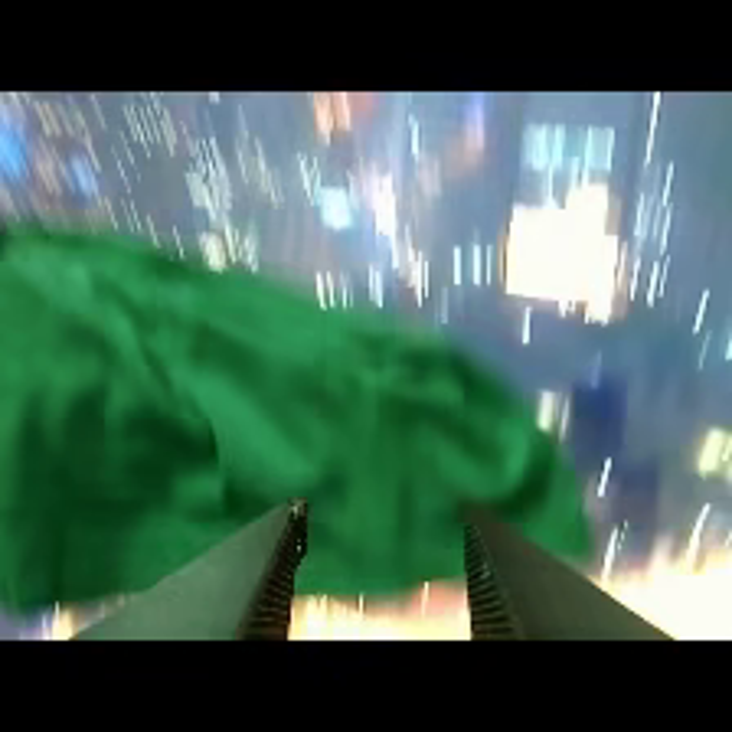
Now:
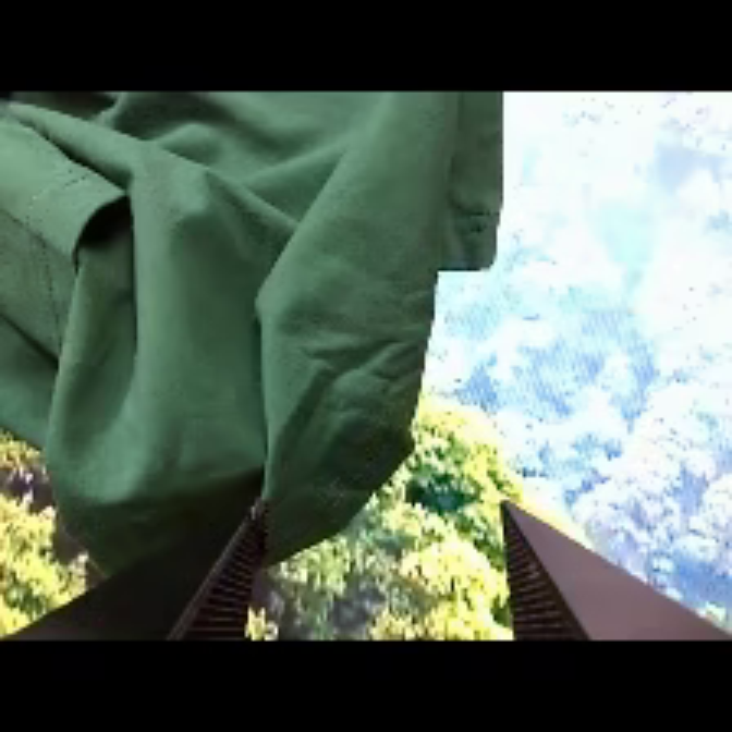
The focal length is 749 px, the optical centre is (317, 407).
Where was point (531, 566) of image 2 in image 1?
on the gripper
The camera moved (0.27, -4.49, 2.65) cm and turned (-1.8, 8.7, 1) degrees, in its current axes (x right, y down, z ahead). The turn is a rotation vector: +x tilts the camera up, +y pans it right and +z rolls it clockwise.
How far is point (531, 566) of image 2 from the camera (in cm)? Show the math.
In image 1: it moves with the camera, so can't triangulate
Depth ≈ 13.9 cm
